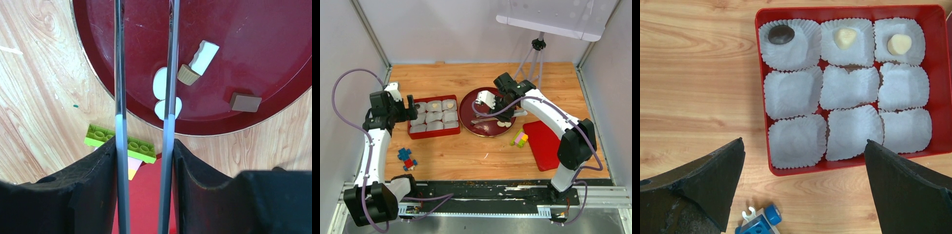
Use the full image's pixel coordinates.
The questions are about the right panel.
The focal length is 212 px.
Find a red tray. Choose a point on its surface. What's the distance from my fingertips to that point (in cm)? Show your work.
Where the fingertips would meet: at (804, 143), depth ≈ 14.9 cm
Red tray: at (939, 72), depth ≈ 29.6 cm
Forward = object depth - fingertip depth = 29.6 - 14.9 = 14.7 cm
Right of the fingertips ≈ 19.1 cm
Down from the fingertips ≈ -8.3 cm
Straight-line distance = √(forward² + right² + down²) = √(14.7² + 19.1² + (-8.3)²) = 25.5 cm
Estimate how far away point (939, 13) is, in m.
0.279
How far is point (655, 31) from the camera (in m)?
0.284
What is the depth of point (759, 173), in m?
0.305
